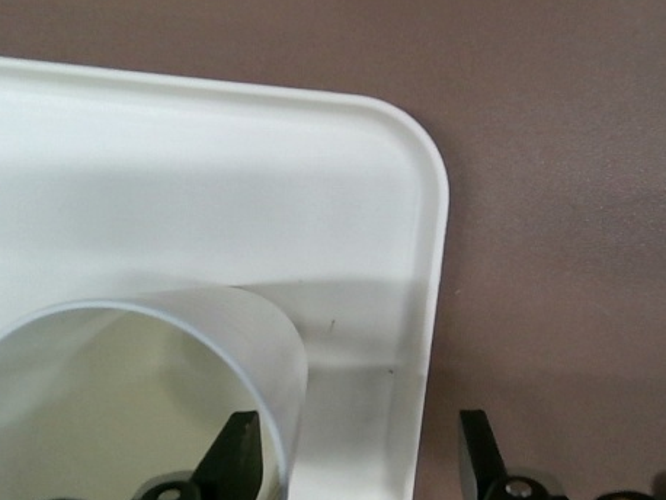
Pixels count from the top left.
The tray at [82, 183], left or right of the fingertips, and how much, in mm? 100 millimeters left
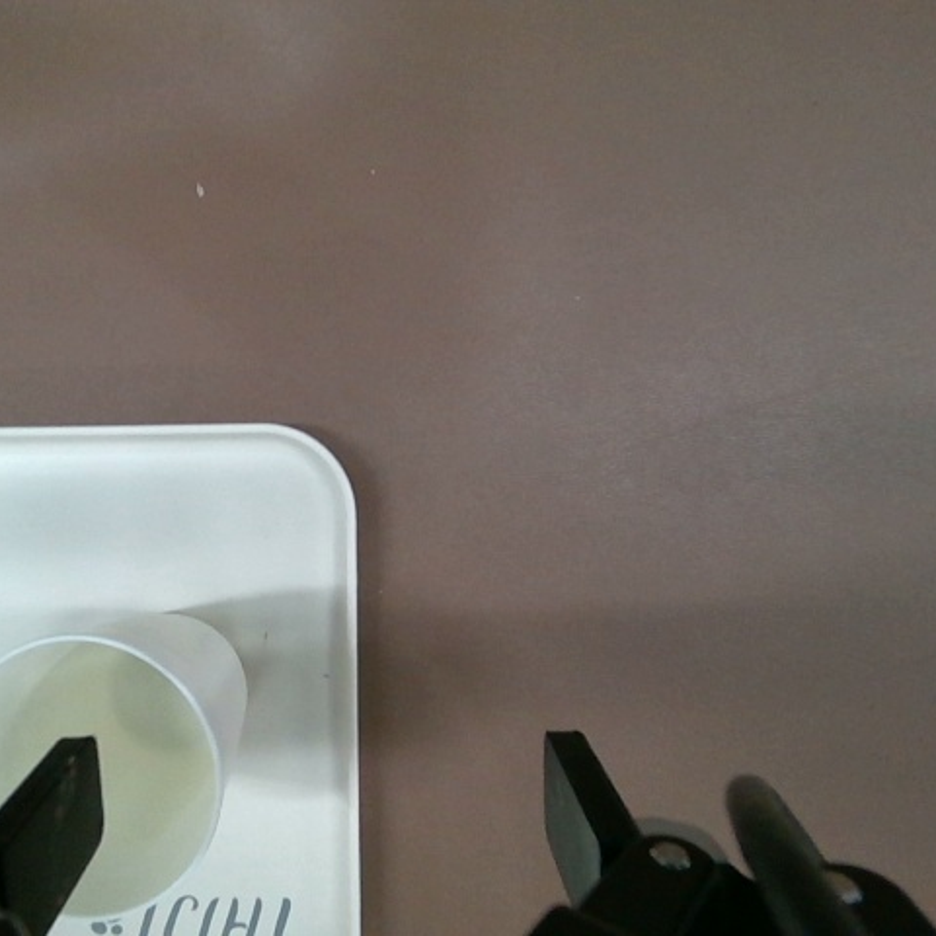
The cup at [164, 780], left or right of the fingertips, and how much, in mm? 65 millimeters left
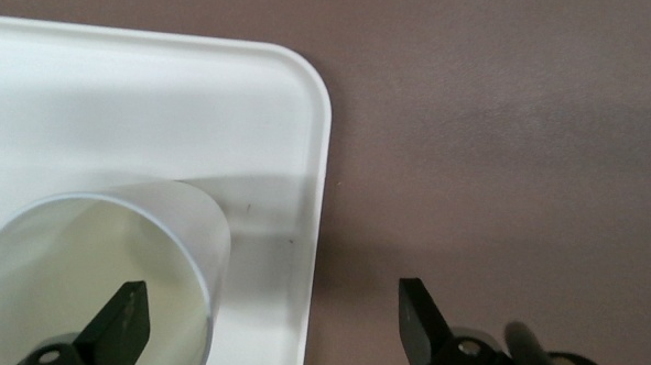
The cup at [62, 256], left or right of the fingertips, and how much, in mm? 85 millimeters left
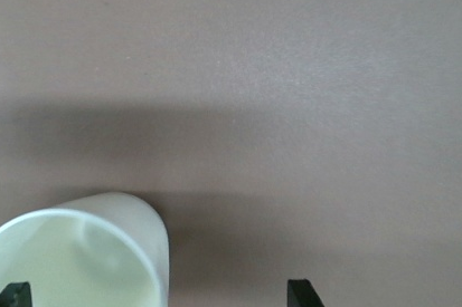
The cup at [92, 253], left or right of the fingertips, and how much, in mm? 41 millimeters left
